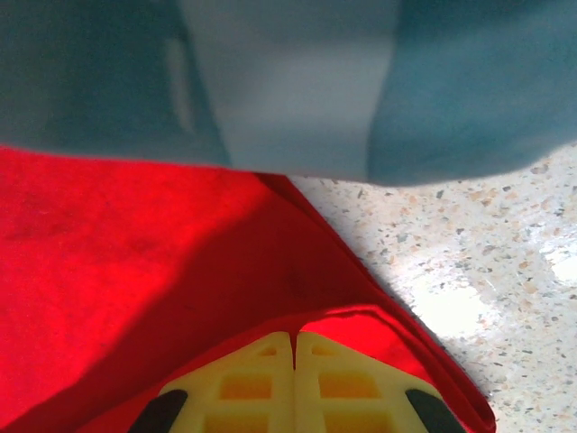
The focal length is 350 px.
How far off is the spot at <212, 160> from whoever took this picture, in mm? -> 127 millimeters.
I need to know if the spot at <286, 281> is closer than 340 millimeters to the camera. -> Yes.
How far is the spot at <212, 160> from the spot at <286, 281>, in mm? -> 57 millimeters.
